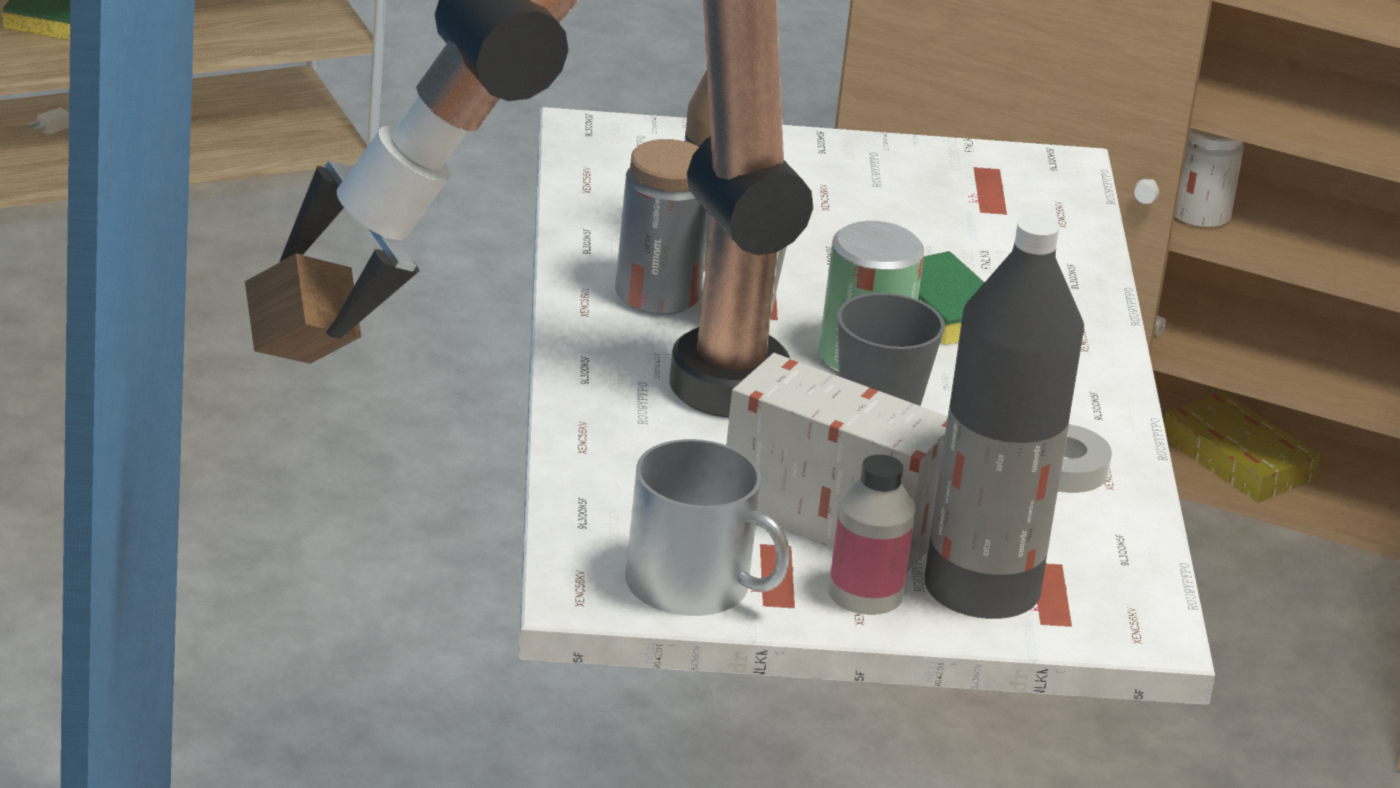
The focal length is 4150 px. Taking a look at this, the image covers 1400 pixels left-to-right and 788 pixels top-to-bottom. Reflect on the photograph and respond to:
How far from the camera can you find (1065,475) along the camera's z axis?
10.554ft

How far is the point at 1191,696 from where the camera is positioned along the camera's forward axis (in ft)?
9.997

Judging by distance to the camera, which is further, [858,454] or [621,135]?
[621,135]

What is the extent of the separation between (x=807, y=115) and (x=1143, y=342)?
7.093 ft

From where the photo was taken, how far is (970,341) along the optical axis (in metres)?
2.969

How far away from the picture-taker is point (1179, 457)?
4884 millimetres

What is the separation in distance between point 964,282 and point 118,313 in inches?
29.74

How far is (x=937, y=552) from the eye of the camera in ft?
10.065

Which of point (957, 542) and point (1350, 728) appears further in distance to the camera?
point (1350, 728)

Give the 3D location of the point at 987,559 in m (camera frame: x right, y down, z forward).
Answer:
(0.210, 0.121, 3.041)

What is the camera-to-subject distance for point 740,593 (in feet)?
10.014

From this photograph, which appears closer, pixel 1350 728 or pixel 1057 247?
pixel 1057 247

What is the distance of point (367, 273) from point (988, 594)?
513mm

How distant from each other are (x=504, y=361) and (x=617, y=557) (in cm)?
187.6

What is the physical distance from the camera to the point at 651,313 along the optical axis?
3394mm

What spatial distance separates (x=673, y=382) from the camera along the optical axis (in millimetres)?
3288

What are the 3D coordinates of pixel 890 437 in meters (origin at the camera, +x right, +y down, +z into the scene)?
(0.141, 0.032, 3.072)

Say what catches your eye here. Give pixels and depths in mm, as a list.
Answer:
- mug (698, 528): 2996 mm
